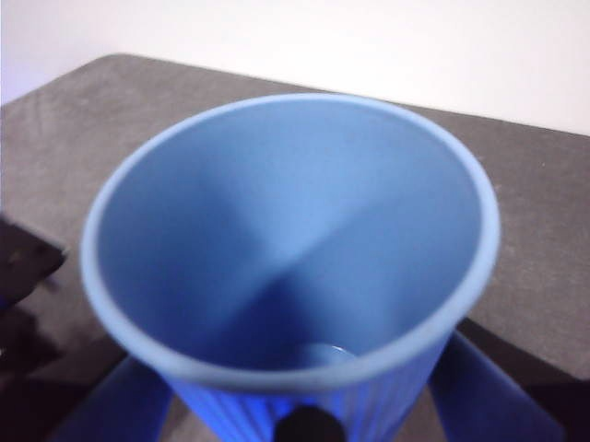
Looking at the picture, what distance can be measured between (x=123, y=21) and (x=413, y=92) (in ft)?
2.00

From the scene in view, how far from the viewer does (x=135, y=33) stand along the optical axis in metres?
0.87

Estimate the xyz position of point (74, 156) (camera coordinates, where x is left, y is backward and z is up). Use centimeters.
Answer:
(35.2, -64.5, 9.9)

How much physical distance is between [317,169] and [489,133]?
642 millimetres

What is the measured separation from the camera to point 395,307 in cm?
12.4

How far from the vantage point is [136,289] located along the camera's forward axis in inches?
3.43

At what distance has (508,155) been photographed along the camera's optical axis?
0.63 meters

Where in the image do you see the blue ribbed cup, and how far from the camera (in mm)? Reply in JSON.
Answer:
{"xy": [295, 239], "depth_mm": 133}

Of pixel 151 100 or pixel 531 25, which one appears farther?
pixel 151 100

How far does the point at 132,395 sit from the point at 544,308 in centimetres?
44.4

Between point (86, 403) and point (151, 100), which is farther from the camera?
point (151, 100)

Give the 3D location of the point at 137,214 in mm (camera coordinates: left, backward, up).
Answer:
(36, -91, 1)

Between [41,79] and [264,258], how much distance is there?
3.953 ft

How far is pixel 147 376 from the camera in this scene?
3.82 inches

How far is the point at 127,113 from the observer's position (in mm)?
740

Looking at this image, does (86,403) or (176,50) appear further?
(176,50)

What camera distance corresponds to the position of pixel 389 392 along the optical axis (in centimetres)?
6.7

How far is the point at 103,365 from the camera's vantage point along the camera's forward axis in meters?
0.08
